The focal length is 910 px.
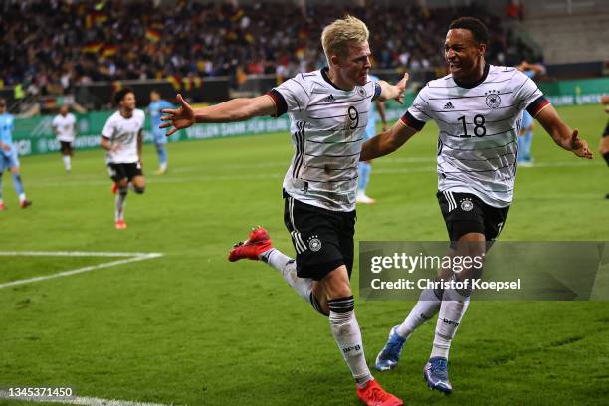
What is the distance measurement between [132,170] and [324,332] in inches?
353

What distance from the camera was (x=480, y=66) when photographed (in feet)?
20.6

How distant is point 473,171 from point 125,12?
44525mm

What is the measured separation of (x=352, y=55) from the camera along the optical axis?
18.9 ft

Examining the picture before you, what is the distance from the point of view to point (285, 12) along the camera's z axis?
186 feet

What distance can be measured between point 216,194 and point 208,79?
83.2ft

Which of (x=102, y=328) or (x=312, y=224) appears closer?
(x=312, y=224)

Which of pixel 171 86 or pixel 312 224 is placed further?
pixel 171 86

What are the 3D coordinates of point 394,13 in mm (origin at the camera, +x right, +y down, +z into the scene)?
(6113, -12868, 61562)

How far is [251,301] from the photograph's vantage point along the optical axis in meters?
9.32

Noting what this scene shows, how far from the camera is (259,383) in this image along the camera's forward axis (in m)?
6.36

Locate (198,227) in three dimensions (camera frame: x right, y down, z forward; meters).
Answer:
(-1.76, 0.40, 15.06)

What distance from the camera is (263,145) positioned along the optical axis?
111 ft

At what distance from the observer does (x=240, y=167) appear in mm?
25562

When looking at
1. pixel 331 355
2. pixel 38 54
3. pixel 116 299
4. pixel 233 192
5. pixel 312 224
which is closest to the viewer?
pixel 312 224

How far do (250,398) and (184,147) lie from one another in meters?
30.0

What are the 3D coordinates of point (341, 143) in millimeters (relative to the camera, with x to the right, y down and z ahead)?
(247, -392, 6008)

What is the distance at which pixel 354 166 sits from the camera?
6160mm

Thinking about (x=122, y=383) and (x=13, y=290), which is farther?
(x=13, y=290)

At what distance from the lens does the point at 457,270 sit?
244 inches

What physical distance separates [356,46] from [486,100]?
3.58 feet

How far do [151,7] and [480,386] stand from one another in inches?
1839

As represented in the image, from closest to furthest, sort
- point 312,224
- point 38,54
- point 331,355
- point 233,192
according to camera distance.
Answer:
point 312,224 → point 331,355 → point 233,192 → point 38,54
